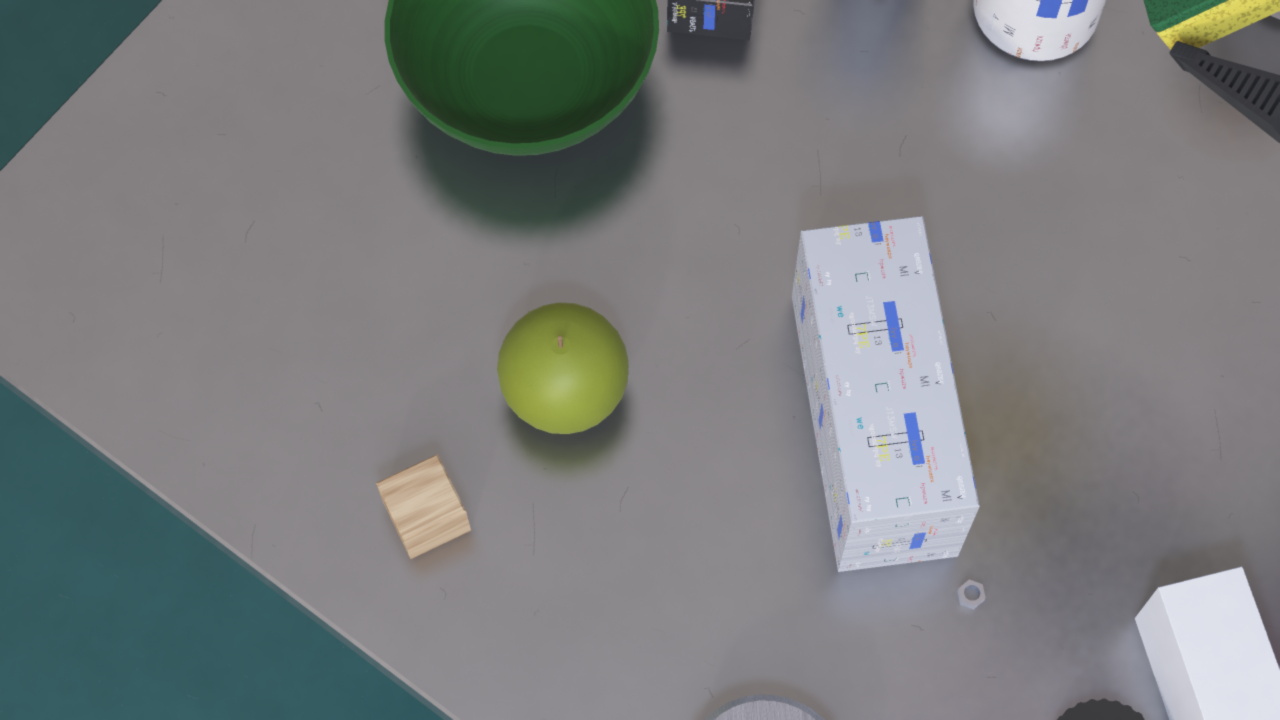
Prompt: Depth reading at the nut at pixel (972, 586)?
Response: 3.9 ft

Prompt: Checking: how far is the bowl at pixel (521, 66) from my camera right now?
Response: 4.3 ft

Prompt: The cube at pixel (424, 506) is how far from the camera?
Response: 3.8 ft

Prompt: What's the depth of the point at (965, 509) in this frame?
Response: 3.7 ft

